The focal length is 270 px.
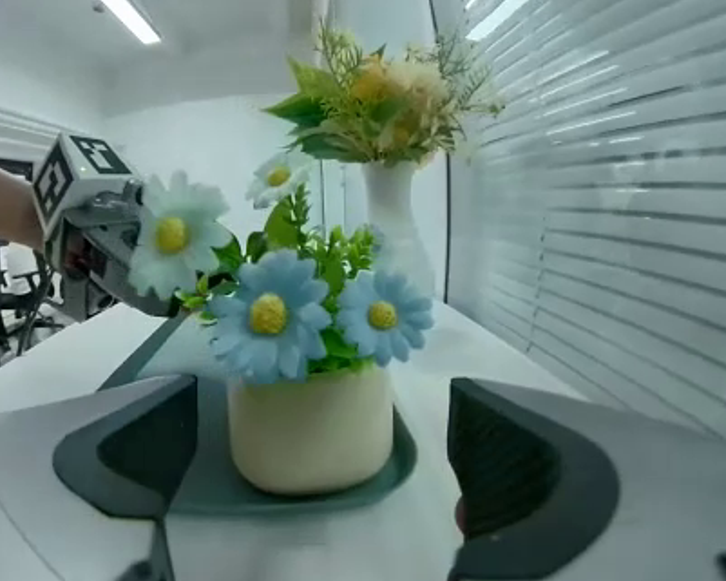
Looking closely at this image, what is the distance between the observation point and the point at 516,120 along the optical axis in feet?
0.84

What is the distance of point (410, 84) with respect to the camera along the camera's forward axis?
0.619 ft

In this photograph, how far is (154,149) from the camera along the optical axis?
2.17 m

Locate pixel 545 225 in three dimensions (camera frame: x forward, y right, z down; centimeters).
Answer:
(24.9, 18.5, -5.9)

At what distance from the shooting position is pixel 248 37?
1966 millimetres

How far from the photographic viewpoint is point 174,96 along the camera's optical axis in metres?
2.01

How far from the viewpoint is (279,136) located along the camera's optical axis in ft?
8.09

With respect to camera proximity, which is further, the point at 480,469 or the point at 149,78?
the point at 149,78

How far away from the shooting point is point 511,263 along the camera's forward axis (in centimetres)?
31.0

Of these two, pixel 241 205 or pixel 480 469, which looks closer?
pixel 480 469

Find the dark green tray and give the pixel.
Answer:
(404, 467)

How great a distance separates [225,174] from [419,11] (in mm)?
2683

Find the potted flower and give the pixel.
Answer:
(312, 428)

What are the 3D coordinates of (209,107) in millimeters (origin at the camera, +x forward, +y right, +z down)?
(2168, -1579, -1875)

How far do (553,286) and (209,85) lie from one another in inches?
129.76

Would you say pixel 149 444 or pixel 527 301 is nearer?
pixel 149 444

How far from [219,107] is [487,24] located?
9.797 feet

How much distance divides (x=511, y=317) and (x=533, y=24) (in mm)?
324

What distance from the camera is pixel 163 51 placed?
5.773 ft
